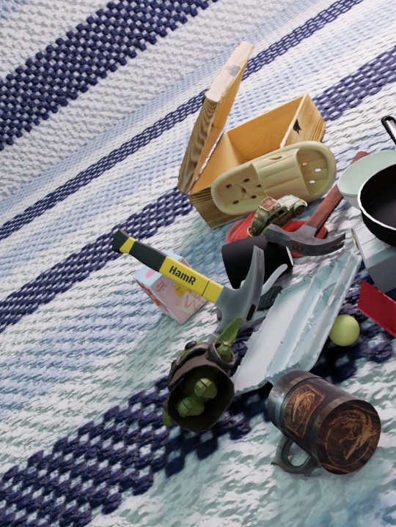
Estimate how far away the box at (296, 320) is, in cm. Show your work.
Edges: (349, 248), (256, 388)
Real size across the line of sight ~ 22.6 cm
Apparent size = sqrt((349 - 256)**2 + (388 - 248)**2) = 168 px
Focal length ~ 670 px
Depth = focal length * real size / apparent size = 670 * 22.6 / 168 = 90.1 cm
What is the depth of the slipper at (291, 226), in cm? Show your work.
Edges: (239, 219), (323, 238)
Real size across the line of sight ~ 15.1 cm
Apparent size = sqrt((323 - 239)**2 + (238 - 219)**2) = 86 px
Depth = focal length * real size / apparent size = 670 * 15.1 / 86 = 117.6 cm
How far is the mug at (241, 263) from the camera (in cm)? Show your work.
Edges: (224, 267), (288, 250)
Real size across the line of sight ~ 10.5 cm
Apparent size = sqrt((288 - 224)**2 + (267 - 250)**2) = 66 px
Depth = focal length * real size / apparent size = 670 * 10.5 / 66 = 106.6 cm
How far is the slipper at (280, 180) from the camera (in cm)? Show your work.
Edges: (211, 191), (336, 165)
Real size across the line of sight ~ 23.3 cm
Apparent size = sqrt((336 - 211)**2 + (191 - 165)**2) = 128 px
Depth = focal length * real size / apparent size = 670 * 23.3 / 128 = 122.0 cm
